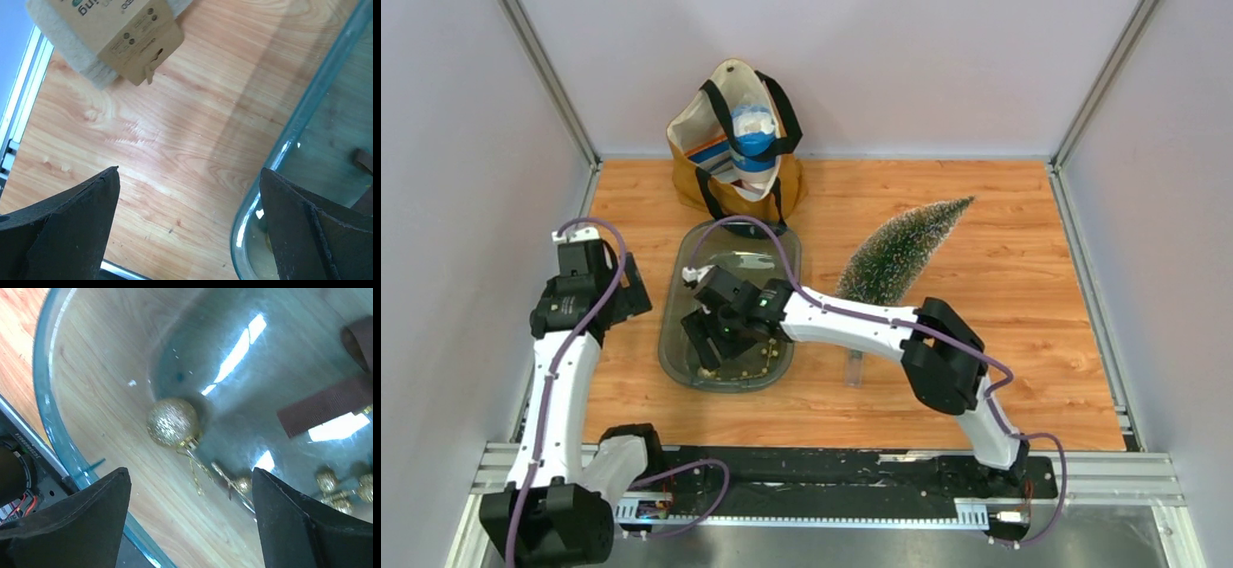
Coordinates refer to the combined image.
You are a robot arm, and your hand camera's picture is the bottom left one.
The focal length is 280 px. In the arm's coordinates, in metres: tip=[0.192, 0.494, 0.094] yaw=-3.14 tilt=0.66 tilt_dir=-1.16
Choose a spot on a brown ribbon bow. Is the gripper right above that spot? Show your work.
Brown ribbon bow: at (370, 390)
Spot straight below the gripper: (212, 437)
Gap right in the picture: about 0.096 m
Gap up in the picture: about 0.043 m
Picture right, in the arm's axes = (cos(yaw), sin(yaw)) = (cos(-3.14), sin(-3.14)) = (-1.000, -0.002)
Picture up, in the arm's axes = (-sin(yaw), cos(yaw)) = (0.002, -1.000)
Move = gap right * picture right + gap up * picture up = 0.096 * (-1.000, -0.002) + 0.043 * (0.002, -1.000) = (-0.096, -0.043) m
New position = tip + move = (0.192, 0.494) + (-0.096, -0.043) = (0.096, 0.451) m
Distance to move = sqrt((-0.096)^2 + (-0.043)^2) = 0.105 m
Lined up (within 0.02 m)? 0.105 >= 0.02, so no
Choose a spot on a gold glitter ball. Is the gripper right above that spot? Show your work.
Gold glitter ball: at (172, 421)
Spot straight below the gripper: (212, 437)
Gap right in the picture: about -0.020 m
Gap up in the picture: about 0.019 m
Picture right, in the arm's axes = (cos(yaw), sin(yaw)) = (cos(-3.14), sin(-3.14)) = (-1.000, -0.002)
Picture up, in the arm's axes = (-sin(yaw), cos(yaw)) = (0.002, -1.000)
Move = gap right * picture right + gap up * picture up = -0.020 * (-1.000, -0.002) + 0.019 * (0.002, -1.000) = (0.020, -0.019) m
New position = tip + move = (0.192, 0.494) + (0.020, -0.019) = (0.212, 0.475) m
Distance to move = sqrt(0.020^2 + (-0.019)^2) = 0.028 m
Lined up (within 0.02 m)? 0.028 >= 0.02, so no
